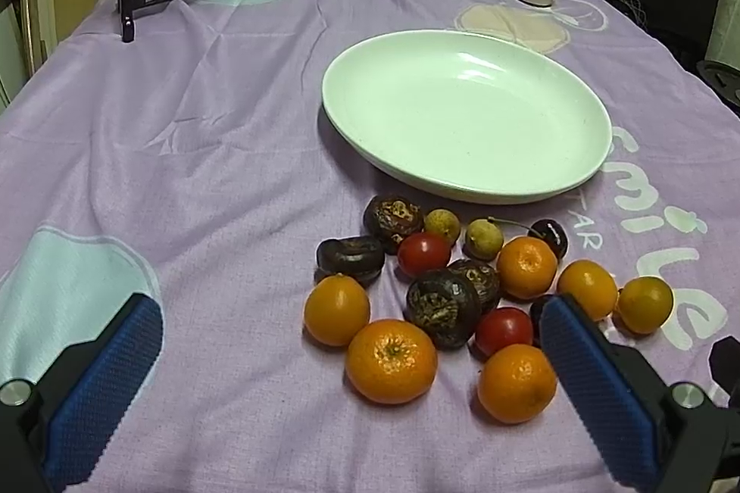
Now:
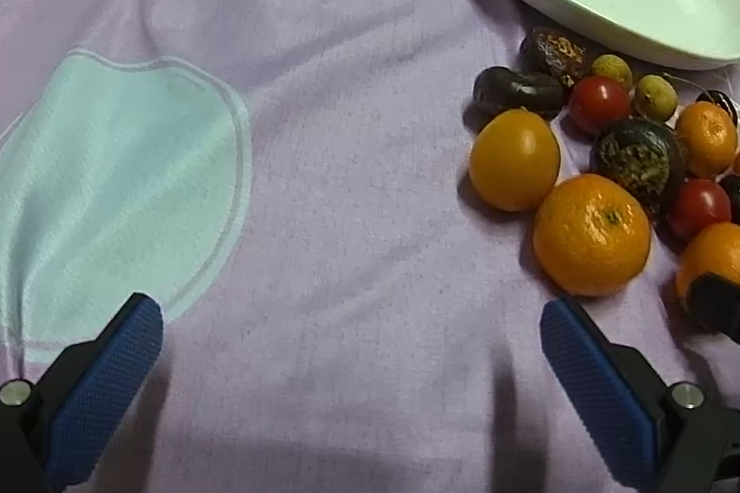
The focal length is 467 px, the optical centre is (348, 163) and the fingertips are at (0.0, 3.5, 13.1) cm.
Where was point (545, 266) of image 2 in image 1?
[354, 385]
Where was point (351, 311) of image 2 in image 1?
[223, 414]
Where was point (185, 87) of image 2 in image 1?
[119, 261]
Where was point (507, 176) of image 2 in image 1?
[328, 324]
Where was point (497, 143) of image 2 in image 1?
[320, 301]
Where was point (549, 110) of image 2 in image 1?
[367, 271]
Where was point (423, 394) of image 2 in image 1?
[264, 465]
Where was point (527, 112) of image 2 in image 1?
[343, 277]
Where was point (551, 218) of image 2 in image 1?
[352, 353]
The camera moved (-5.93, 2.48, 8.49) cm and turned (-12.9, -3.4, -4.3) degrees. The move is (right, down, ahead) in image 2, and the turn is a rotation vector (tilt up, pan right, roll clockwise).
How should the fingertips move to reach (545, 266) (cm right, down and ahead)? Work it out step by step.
Match in image 1: (354, 385)
Lens distortion: too large to triangulate
Depth by eye ≈ 15.0 cm
Right of the camera ≈ 6.9 cm
Down from the camera ≈ 3.6 cm
From the fingertips = (right, down, depth) − fingertips = (6.9, 3.6, 15.0) − (0.0, 3.5, 13.1) = (6.9, 0.1, 1.9) cm
Is that point where the fingertips would close? no
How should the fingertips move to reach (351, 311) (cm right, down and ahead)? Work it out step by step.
Match in image 1: (223, 414)
Lens distortion: too large to triangulate
Depth by eye ≈ 14.7 cm
Right of the camera = (x − centre x) × depth ÷ focal length = (351 − 348) × 14.7 ÷ 467 = 0.1 cm
Down from the camera = (y − centre y) × depth ÷ focal length = (311 − 163) × 14.7 ÷ 467 = 4.7 cm
From the fingertips = (right, down, depth) − fingertips = (0.1, 4.7, 14.7) − (0.0, 3.5, 13.1) = (0.1, 1.2, 1.6) cm
Is that point where the fingertips would close? maybe
